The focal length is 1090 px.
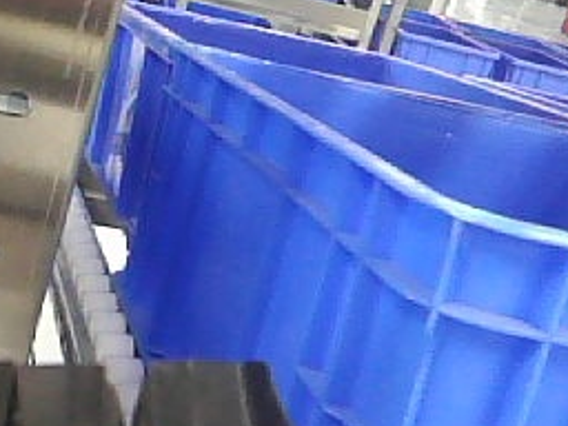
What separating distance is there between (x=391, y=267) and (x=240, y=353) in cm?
14.0

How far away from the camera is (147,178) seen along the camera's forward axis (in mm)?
669

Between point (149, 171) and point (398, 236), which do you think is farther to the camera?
point (149, 171)

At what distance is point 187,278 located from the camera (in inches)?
22.22

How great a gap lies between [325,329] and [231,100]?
0.161 meters

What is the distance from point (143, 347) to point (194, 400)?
0.552 meters

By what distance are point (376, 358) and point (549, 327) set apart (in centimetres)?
5.6

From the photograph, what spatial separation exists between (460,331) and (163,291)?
12.02 inches

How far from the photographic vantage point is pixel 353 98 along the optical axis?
71.9 centimetres

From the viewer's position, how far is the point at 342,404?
1.206 feet

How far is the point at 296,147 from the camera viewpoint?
17.01 inches

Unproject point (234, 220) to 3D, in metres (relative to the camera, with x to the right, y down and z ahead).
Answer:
(-0.022, 0.004, 0.498)

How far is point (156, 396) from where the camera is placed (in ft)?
0.336

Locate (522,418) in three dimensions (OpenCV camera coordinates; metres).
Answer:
(0.065, 0.057, 0.329)

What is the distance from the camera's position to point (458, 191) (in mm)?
762

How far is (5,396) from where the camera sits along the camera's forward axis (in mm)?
102

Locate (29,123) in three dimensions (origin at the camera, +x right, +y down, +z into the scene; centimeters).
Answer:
(-7.0, -2.4, 29.6)

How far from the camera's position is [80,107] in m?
0.308

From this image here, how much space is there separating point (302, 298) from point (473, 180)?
1.241ft
